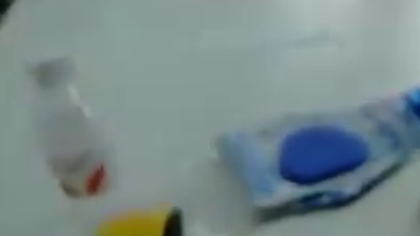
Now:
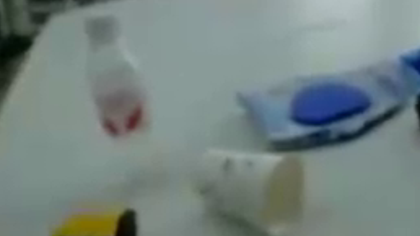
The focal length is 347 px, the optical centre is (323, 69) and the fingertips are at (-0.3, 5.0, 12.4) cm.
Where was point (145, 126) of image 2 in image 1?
[109, 184]
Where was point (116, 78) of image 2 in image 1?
[70, 136]
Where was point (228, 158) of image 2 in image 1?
out of view
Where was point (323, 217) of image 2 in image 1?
out of view
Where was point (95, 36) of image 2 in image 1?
[44, 81]
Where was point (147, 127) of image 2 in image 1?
[112, 187]
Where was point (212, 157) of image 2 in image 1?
out of view
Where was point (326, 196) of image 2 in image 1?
out of view
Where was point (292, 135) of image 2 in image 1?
[281, 199]
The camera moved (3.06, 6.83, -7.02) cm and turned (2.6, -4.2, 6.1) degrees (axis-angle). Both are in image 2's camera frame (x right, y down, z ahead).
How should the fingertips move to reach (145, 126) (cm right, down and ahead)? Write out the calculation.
In image 1: (109, 184)
Lens distortion: too large to triangulate
Depth ≈ 30.4 cm
Right of the camera ≈ -17.4 cm
Down from the camera ≈ 5.5 cm
From the fingertips = (right, down, depth) - fingertips = (-17.4, 5.5, 30.4) - (-0.3, 5.0, 12.4) = (-17.1, 0.5, 18.0) cm
Is that point where the fingertips would close? no
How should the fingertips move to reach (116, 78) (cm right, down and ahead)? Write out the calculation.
In image 1: (70, 136)
Lens distortion: too large to triangulate
Depth ≈ 27.1 cm
Right of the camera ≈ -18.6 cm
Down from the camera ≈ 0.8 cm
From the fingertips = (right, down, depth) - fingertips = (-18.6, 0.8, 27.1) - (-0.3, 5.0, 12.4) = (-18.3, -4.2, 14.7) cm
Is that point where the fingertips would close? no
